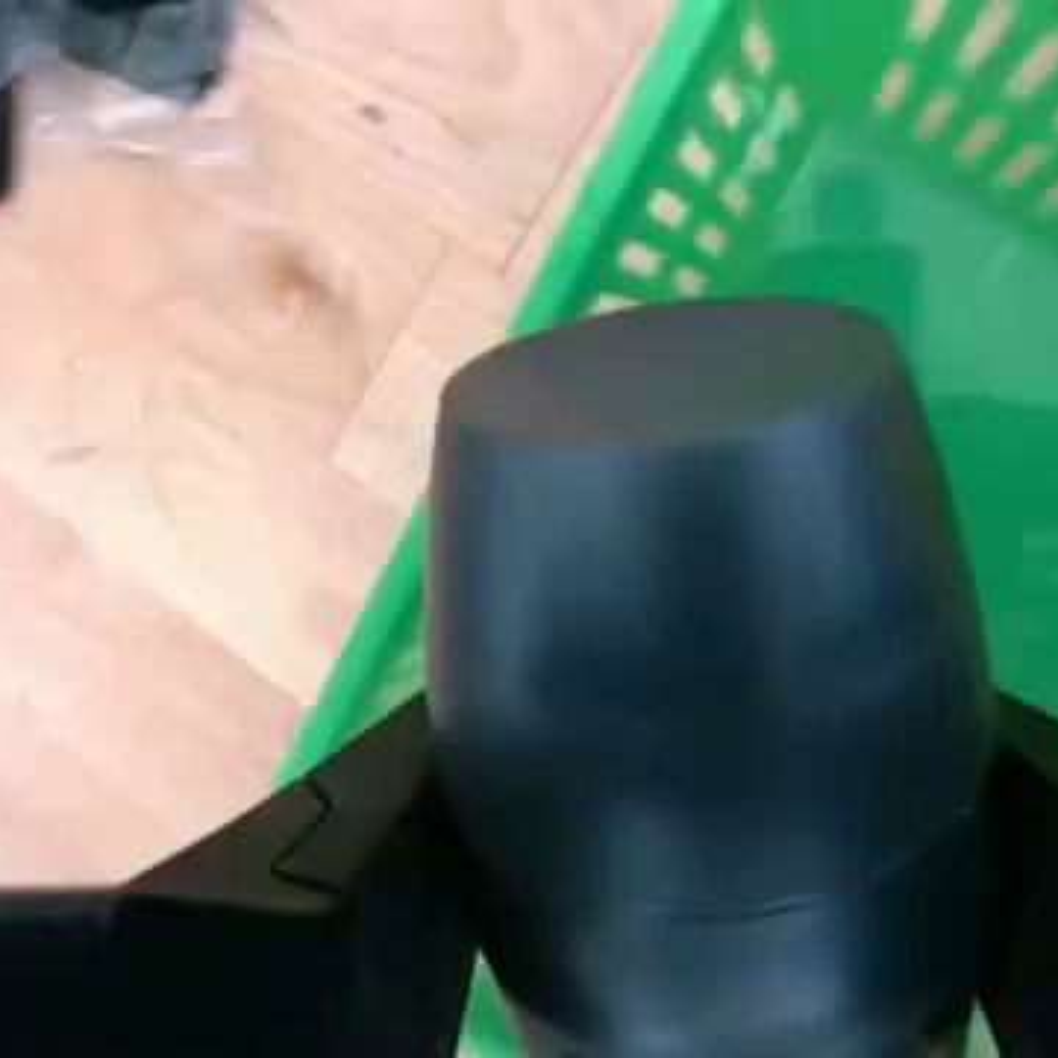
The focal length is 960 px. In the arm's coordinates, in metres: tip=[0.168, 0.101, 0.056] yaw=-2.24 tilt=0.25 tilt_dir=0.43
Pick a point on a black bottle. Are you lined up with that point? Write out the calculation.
Black bottle: at (703, 592)
Going straight down, the gripper lands at: (696, 698)
Error right in the picture ~ 0.004 m
Error up in the picture ~ 0.025 m
Picture right, in the arm's axes = (cos(yaw), sin(yaw)) = (cos(-2.24), sin(-2.24)) = (-0.620, -0.784)
Picture up, in the arm's axes = (-sin(yaw), cos(yaw)) = (0.784, -0.620)
Move = error right * picture right + error up * picture up = 0.004 * (-0.620, -0.784) + 0.025 * (0.784, -0.620) = (0.017, -0.019) m
New position = tip + move = (0.168, 0.101) + (0.017, -0.019) = (0.185, 0.082) m
Length of the move = sqrt(0.017**2 + (-0.019)**2) = 0.025 m
Lined up (within 0.02 m)? 0.025 >= 0.02, so no
